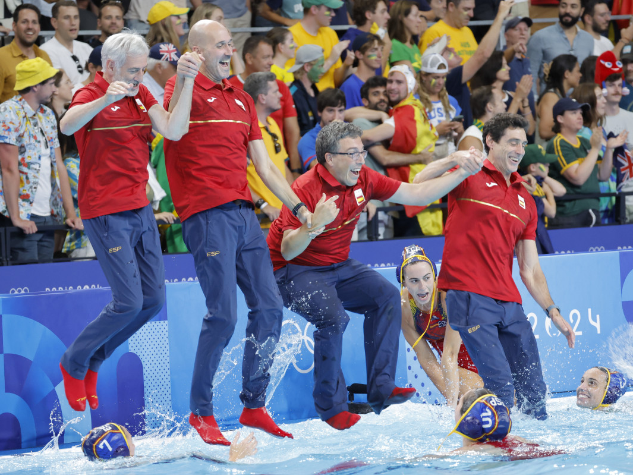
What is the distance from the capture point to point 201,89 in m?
11.1

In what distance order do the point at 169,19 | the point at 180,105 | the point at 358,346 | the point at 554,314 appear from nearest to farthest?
the point at 180,105 → the point at 554,314 → the point at 358,346 → the point at 169,19

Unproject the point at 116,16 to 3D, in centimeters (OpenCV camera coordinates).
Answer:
(-223, -245, 1827)

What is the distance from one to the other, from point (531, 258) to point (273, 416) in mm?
2816

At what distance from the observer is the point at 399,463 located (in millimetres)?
10604

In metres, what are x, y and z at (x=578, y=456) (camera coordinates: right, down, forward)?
(1.64, 1.37, 10.27)

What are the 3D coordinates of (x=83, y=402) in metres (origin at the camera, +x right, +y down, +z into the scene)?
(-1.62, 1.15, 11.43)

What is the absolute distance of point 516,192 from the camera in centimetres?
1274

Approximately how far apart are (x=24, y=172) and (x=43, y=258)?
88cm

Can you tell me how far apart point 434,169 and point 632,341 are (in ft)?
14.5

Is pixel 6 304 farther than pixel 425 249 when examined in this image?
No

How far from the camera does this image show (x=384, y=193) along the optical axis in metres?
12.4

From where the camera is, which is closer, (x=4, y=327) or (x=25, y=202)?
(x=4, y=327)

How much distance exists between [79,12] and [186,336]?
675cm

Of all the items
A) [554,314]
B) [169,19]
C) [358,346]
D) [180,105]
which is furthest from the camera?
[169,19]

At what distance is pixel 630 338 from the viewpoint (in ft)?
52.2

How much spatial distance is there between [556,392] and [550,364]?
0.27m

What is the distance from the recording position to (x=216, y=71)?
36.5ft

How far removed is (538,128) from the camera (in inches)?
851

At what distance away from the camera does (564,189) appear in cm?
1998

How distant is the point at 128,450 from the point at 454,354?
3.54 m

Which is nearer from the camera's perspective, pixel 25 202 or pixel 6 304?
pixel 6 304

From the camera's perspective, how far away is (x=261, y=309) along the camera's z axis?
11186 millimetres
